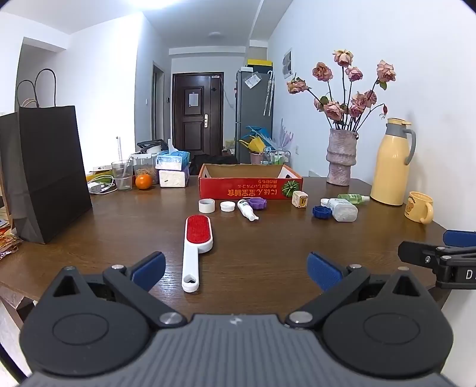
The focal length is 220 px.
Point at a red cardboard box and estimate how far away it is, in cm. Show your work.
Location: (243, 180)
Edge pixels: (198, 181), (302, 182)
Apparent size = √((302 - 198)² + (182 - 181)²) = 104 px
Real size ≈ 32.3 cm
Depth = focal length × real size / apparent size = 220 × 32.3 / 104 = 68.3 cm
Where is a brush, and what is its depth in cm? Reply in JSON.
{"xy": [199, 238], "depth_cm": 40.9}
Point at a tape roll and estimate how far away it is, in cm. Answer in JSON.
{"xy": [205, 204], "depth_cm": 58.5}
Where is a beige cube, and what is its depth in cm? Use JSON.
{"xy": [300, 198], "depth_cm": 62.6}
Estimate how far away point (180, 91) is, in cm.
450.0
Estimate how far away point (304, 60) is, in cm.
179.2
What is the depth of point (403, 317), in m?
0.047
